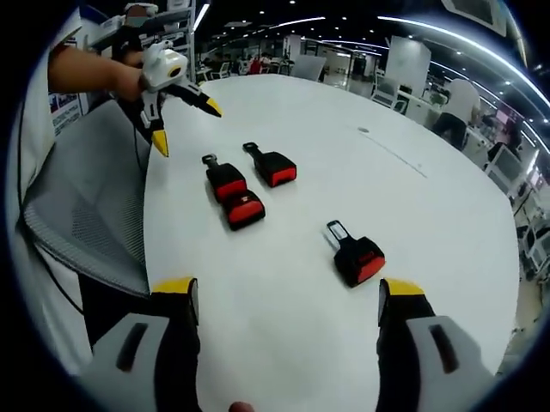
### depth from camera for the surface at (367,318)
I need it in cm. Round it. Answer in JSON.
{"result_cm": 16}

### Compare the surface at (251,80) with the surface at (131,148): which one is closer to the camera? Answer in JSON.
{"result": "surface at (131,148)"}

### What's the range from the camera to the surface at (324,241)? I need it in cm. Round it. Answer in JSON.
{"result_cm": 23}

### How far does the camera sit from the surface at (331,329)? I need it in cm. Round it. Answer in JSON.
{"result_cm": 15}

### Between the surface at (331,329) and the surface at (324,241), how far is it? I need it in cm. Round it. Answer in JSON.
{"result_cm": 11}

